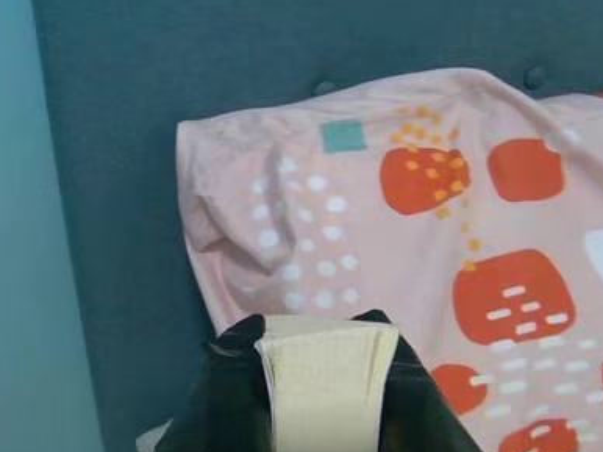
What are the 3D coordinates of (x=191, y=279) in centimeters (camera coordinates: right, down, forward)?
(-10.1, 4.9, 57.6)

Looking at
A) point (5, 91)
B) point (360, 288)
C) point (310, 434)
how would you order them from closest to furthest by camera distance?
point (310, 434), point (360, 288), point (5, 91)

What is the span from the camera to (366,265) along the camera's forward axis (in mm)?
438

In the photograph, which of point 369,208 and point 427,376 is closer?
point 427,376

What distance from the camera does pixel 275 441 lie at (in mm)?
74

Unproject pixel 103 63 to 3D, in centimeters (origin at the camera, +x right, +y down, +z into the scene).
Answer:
(-14.6, -12.0, 46.3)

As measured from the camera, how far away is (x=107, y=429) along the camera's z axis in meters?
0.631

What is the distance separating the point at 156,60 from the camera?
477 millimetres

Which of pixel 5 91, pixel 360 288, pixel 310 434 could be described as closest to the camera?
pixel 310 434

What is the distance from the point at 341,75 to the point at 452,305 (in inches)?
8.52

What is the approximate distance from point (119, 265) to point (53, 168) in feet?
0.377

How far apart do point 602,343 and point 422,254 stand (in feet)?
0.478

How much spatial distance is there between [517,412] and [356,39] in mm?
311

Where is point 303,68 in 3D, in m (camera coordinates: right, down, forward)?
(0.001, -0.128, 0.527)

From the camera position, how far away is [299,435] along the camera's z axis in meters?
0.075

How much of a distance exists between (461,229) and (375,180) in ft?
0.229

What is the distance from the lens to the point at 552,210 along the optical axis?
48.6 centimetres

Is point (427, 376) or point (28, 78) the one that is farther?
point (28, 78)

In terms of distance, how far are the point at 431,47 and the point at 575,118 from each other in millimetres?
130

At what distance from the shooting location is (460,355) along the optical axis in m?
0.439

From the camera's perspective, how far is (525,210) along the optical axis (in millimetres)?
481

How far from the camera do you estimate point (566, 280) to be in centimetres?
47.3
